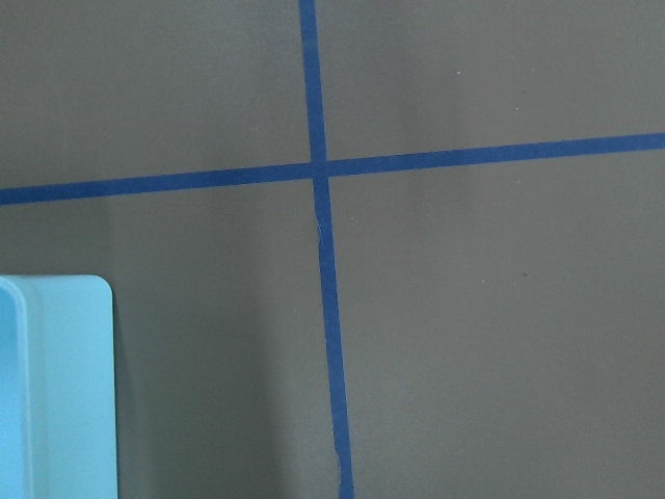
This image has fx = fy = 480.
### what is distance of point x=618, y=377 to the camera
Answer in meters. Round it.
Approximately 0.32 meters.

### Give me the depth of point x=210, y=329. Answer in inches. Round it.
12 inches from the camera.

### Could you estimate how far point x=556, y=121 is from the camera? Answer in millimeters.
313 millimeters.

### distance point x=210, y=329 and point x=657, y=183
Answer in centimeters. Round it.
I get 31 centimeters.

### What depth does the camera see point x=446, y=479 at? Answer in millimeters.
Roughly 318 millimeters.

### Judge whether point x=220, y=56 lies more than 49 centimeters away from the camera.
No.

